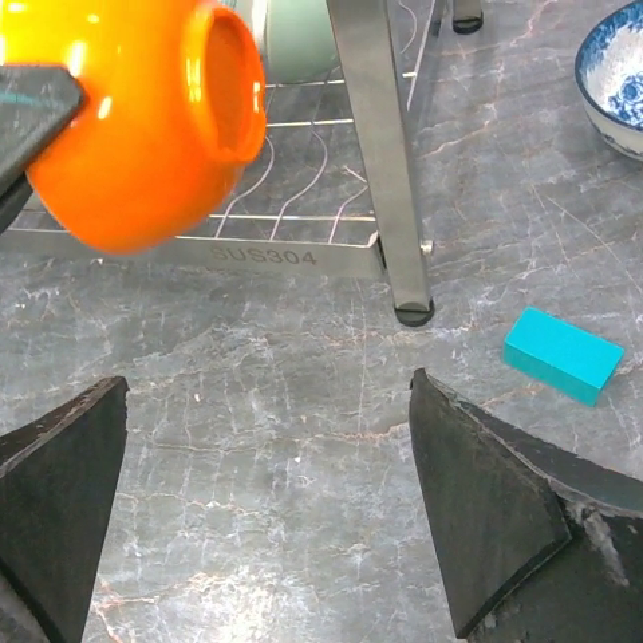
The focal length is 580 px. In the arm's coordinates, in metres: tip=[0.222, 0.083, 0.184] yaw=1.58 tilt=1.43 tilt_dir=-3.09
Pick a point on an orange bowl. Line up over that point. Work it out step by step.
Orange bowl: pixel (139, 168)
Where the gripper would land: (380, 526)
Error right in the picture ≈ -0.039 m
Error up in the picture ≈ 0.077 m
Picture right, in the arm's axes = (cos(yaw), sin(yaw)) = (cos(1.58), sin(1.58)) = (-0.009, 1.000)
Picture up, in the arm's axes = (-sin(yaw), cos(yaw)) = (-1.000, -0.009)
Move = error right · picture right + error up · picture up = -0.039 · (-0.009, 1.000) + 0.077 · (-1.000, -0.009) = (-0.077, -0.040) m
New position = tip + move = (0.222, 0.083) + (-0.077, -0.040) = (0.145, 0.043) m
Distance to move = √((-0.077)² + (-0.040)²) = 0.087 m
Lined up to begin with (within 0.02 m)? 0.087 ≥ 0.02, so no
